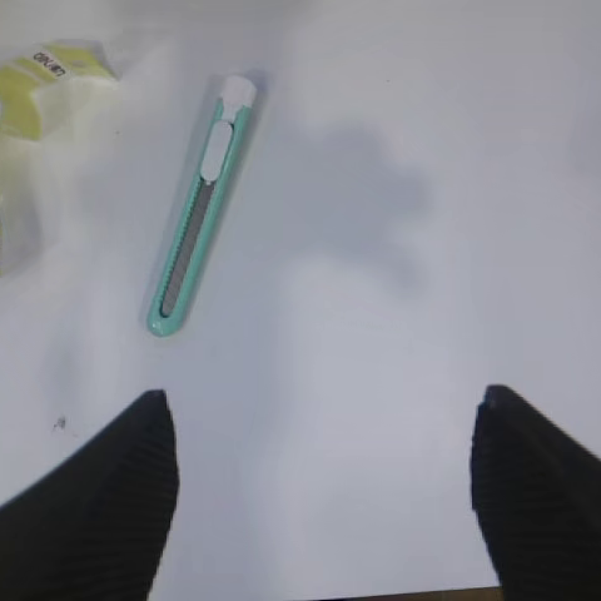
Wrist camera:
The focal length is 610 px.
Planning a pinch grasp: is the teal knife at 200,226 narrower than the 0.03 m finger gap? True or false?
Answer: True.
